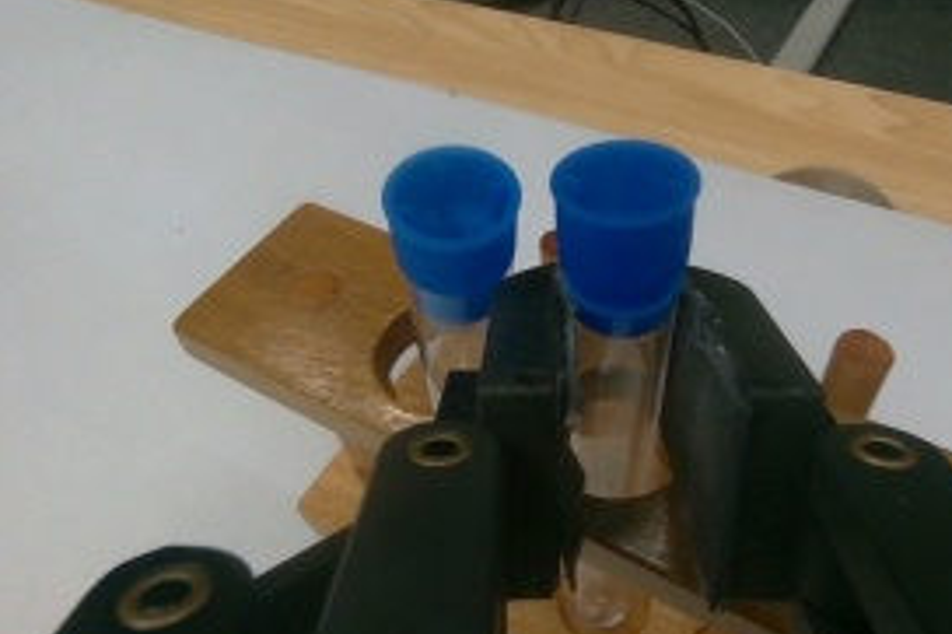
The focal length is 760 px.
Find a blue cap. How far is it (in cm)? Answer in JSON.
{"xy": [628, 180], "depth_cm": 7.2}
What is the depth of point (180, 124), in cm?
31.6
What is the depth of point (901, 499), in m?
0.063
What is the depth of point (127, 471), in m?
0.209
